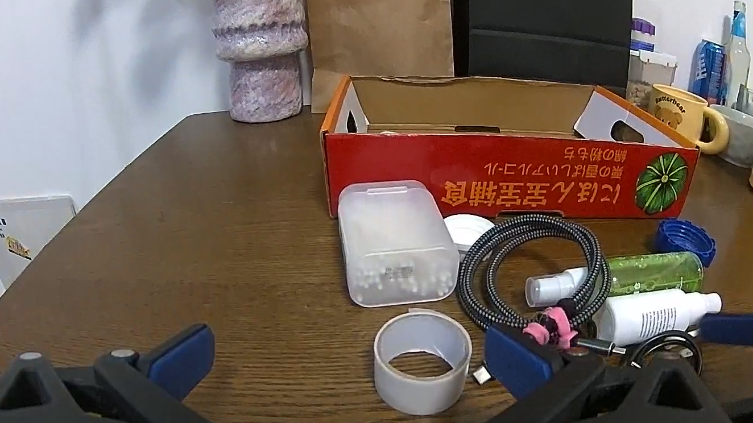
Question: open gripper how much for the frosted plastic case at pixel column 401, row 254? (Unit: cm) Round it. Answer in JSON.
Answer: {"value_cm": 6}

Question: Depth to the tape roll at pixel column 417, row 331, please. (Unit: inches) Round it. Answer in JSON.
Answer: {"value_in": 8}

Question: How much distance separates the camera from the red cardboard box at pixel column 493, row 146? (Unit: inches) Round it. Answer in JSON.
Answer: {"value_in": 12}

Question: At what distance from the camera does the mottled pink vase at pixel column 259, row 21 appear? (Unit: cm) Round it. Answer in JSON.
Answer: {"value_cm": 50}

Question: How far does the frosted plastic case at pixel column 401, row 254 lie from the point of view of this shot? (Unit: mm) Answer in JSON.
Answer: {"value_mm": 237}

